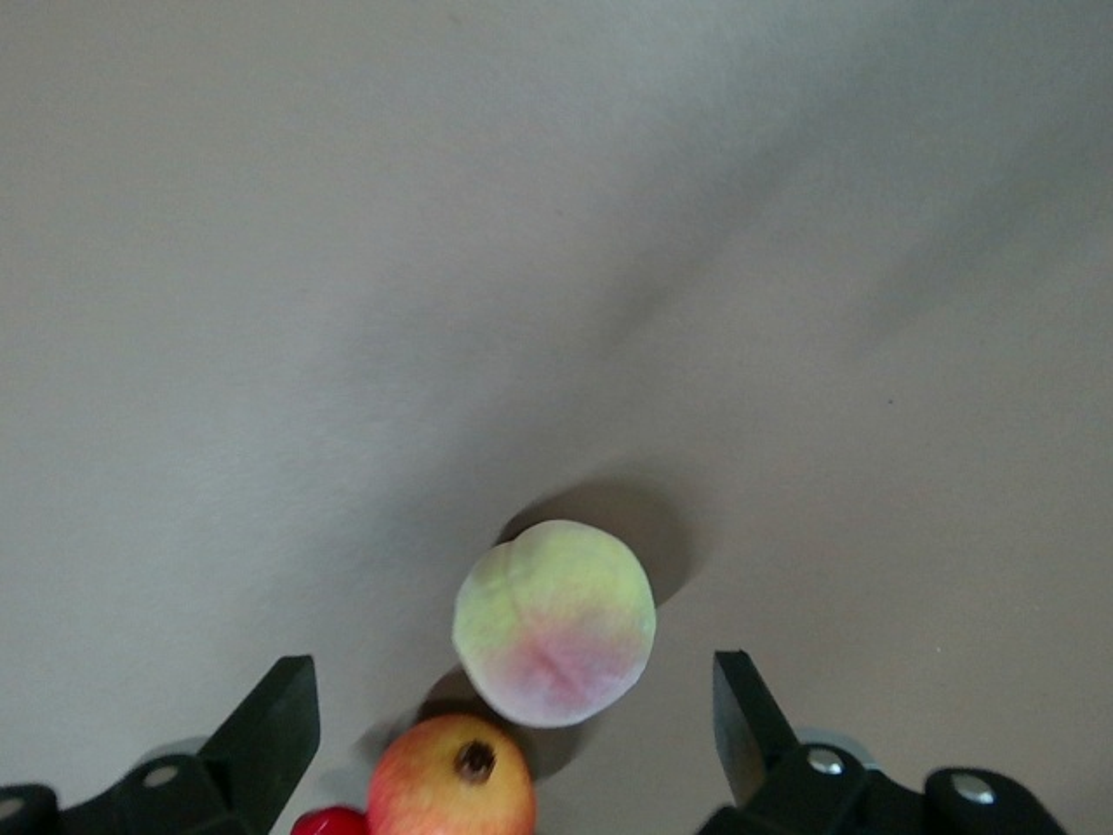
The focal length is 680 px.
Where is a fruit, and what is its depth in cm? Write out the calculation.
Position in the image: (553, 625)
Endpoints: (469, 673), (643, 575)
Apparent span = sqrt((643 - 469)^2 + (673 - 575)^2) = 200 px
Real span ≈ 7.4 cm
Distance = focal length * real span / apparent span = 680 * 7.4 / 200 = 25.2 cm
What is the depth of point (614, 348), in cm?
25.8
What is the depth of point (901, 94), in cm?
22.1
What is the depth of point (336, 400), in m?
0.273
